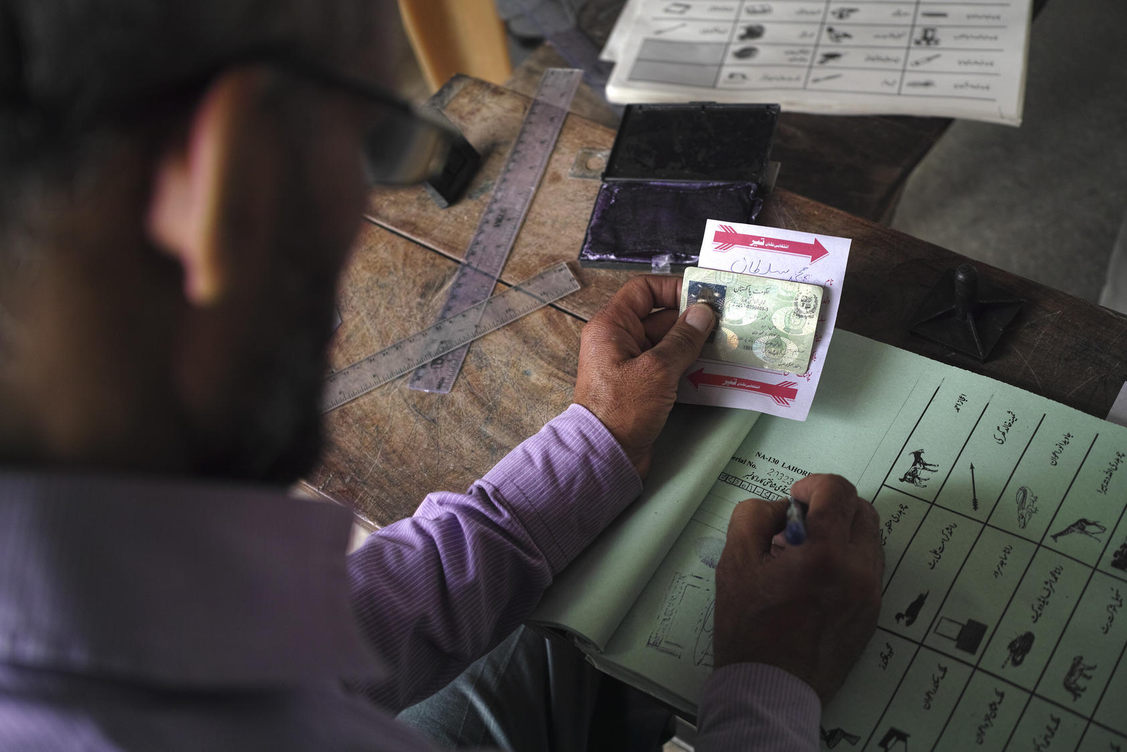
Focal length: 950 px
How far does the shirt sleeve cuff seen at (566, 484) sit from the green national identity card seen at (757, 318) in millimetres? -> 153 millimetres
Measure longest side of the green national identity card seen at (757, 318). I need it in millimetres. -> 86 millimetres
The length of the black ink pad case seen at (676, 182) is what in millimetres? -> 178 millimetres
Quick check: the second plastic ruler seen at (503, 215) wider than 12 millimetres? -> yes
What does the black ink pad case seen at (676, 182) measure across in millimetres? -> 101 millimetres
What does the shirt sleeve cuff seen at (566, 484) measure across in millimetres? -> 79 millimetres
